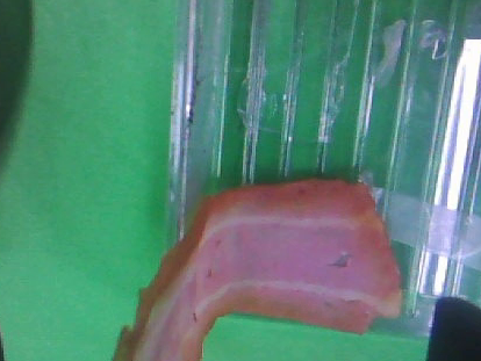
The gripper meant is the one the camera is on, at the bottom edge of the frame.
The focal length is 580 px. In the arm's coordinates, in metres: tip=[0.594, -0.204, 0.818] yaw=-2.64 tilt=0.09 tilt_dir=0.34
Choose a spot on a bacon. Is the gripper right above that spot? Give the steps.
Bacon: at (286, 267)
Spot straight below the gripper: (218, 246)
Offset right in the picture: about 0.021 m
Offset up in the picture: about -0.012 m
Picture right, in the arm's axes = (cos(yaw), sin(yaw)) = (cos(-2.64), sin(-2.64)) = (-0.877, -0.481)
Picture up, in the arm's axes = (-sin(yaw), cos(yaw)) = (0.481, -0.877)
Move = offset right * picture right + offset up * picture up = 0.021 * (-0.877, -0.481) + (-0.012) * (0.481, -0.877) = (-0.024, 0.000) m
New position = tip + move = (0.594, -0.204) + (-0.024, 0.000) = (0.570, -0.204) m
Distance to move = sqrt((-0.024)^2 + 0.000^2) = 0.024 m
Lined up (within 0.02 m)? 0.024 >= 0.02, so no
